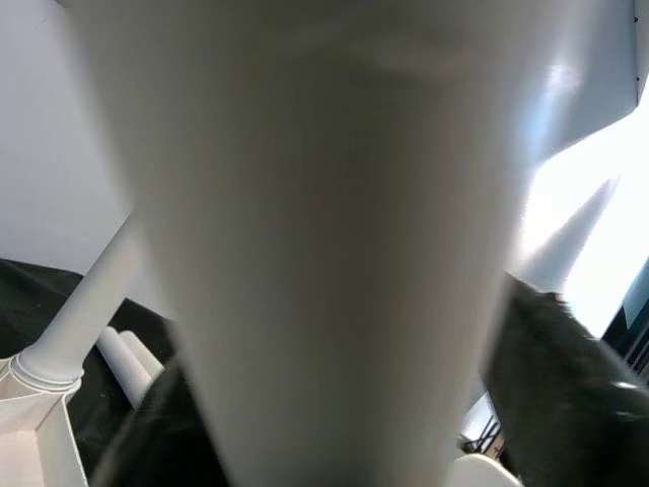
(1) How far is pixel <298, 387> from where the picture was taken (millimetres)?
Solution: 62 mm
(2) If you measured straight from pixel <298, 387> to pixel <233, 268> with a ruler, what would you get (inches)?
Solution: 0.8 in
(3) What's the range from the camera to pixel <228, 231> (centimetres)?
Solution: 6.1 cm
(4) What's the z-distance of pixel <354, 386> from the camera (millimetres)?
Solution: 63 mm
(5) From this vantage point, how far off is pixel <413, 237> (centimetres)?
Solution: 6.0 cm
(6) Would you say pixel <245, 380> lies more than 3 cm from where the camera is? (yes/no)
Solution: yes
